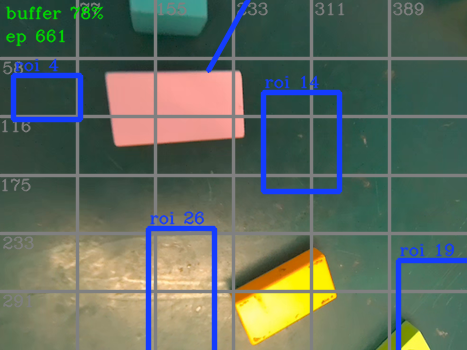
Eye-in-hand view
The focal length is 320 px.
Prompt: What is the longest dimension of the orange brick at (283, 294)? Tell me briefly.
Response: Roughly 2.3 in.

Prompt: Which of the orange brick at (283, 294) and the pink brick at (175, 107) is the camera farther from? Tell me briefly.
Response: Farther: the orange brick

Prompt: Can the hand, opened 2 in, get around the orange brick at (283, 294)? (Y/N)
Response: Y.

